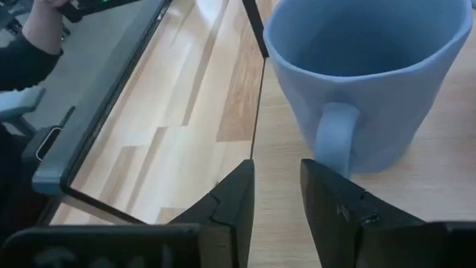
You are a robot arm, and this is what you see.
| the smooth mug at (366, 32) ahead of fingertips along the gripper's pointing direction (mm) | 81 |
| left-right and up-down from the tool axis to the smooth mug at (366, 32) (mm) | 62 to the right, then 51 up |
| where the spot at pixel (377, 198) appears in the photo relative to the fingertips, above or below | below |
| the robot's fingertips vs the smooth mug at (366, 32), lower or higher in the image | lower |
